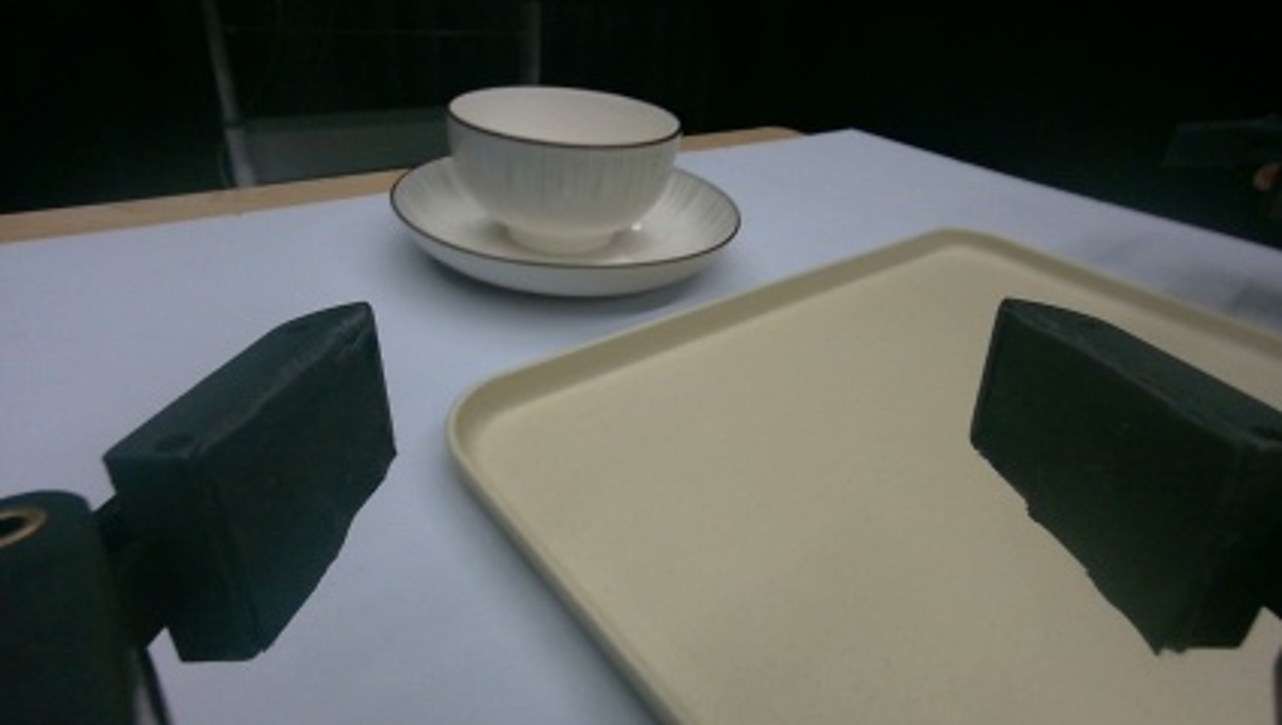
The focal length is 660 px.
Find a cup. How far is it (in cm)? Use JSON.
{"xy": [563, 152], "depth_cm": 28.1}
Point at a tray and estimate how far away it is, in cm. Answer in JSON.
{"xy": [724, 466], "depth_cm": 22.2}
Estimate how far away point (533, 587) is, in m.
0.175
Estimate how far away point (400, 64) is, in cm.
185.1
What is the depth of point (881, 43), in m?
1.032
